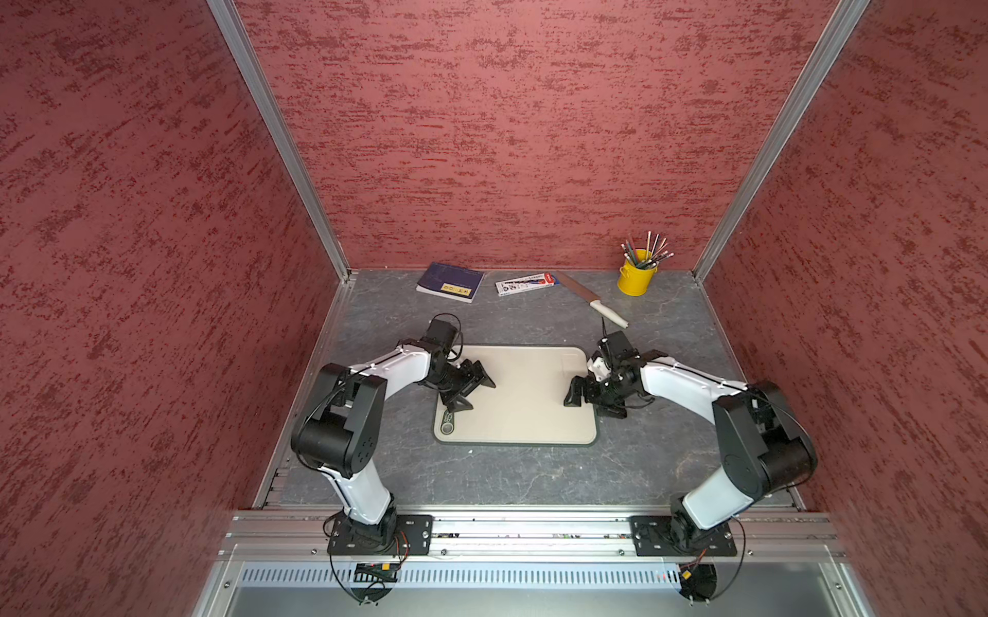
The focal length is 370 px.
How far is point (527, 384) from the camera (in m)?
0.96
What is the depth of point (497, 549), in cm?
75.1
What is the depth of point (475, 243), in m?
1.18
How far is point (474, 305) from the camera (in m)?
1.15
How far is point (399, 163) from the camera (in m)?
0.97
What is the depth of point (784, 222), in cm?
90.1
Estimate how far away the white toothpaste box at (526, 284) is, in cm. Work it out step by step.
Edge pixels: (495, 290), (556, 277)
Physical size: about 20.5 cm
Size in the image = sqrt((556 - 495)^2 + (290 - 277)^2) = 62 px
Distance = focal length * physical size / size in the image = 370 * 20.5 / 62 = 122.3 cm
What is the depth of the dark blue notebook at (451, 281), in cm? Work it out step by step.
Edge pixels: (424, 274), (478, 288)
Physical size: about 18.7 cm
Size in the image = sqrt((478 - 424)^2 + (288 - 274)^2) = 56 px
Distance = focal length * physical size / size in the image = 370 * 18.7 / 56 = 123.6 cm
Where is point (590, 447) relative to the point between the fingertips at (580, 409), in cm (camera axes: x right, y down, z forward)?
1.5, 7.7, -4.0
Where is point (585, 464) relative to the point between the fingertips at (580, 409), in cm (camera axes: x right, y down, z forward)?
-0.1, 10.9, -5.9
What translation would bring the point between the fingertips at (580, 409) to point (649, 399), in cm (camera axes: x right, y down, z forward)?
11.2, -6.1, -14.7
